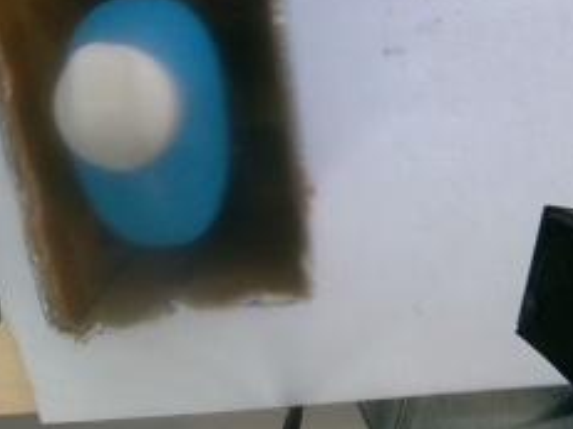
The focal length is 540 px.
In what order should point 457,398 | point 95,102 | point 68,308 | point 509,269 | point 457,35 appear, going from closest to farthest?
point 95,102, point 68,308, point 457,35, point 509,269, point 457,398

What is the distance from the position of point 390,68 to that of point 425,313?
0.153 meters

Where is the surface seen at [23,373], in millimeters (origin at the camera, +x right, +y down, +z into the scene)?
(-193, 117, 373)

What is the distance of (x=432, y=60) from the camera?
320mm

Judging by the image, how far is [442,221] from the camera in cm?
34.2

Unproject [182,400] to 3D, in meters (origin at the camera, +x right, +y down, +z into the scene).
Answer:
(-0.074, 0.130, 0.374)

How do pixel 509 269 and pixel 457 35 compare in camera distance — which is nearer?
pixel 457 35

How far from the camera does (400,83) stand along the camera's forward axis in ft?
1.058

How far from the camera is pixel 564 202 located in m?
0.340

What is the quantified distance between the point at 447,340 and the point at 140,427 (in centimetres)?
92.3

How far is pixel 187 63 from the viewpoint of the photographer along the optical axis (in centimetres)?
15.0

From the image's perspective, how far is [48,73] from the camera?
20.0 cm

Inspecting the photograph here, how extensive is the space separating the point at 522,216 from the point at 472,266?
4.0cm

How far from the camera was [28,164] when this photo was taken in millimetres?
175

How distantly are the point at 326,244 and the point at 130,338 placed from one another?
149 millimetres

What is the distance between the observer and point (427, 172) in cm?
33.5

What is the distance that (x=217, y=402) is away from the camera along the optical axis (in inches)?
14.71

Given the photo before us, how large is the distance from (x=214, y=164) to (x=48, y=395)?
0.956ft

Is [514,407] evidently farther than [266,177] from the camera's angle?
Yes

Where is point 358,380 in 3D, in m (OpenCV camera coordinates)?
(0.045, 0.110, 0.369)

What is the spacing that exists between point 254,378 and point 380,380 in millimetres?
83

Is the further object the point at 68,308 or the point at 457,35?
the point at 457,35

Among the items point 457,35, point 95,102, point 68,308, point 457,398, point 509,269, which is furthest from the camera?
point 457,398
